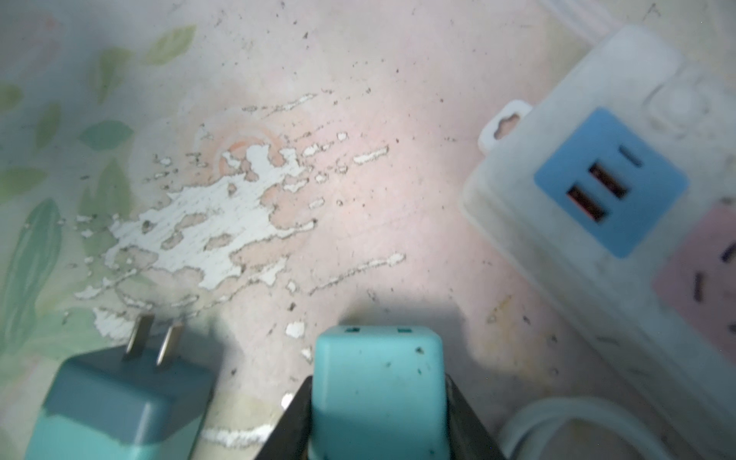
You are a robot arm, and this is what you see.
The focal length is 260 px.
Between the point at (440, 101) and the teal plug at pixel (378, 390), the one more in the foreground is the teal plug at pixel (378, 390).
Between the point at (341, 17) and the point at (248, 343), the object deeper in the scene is the point at (341, 17).
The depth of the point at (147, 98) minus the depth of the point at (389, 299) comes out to 23 mm.
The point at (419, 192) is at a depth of 112 mm.
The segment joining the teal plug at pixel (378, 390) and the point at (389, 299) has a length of 35 mm.
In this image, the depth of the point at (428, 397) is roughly 75 mm.
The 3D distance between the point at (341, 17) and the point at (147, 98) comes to 104 mm.
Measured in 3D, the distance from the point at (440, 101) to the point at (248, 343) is 129 mm.
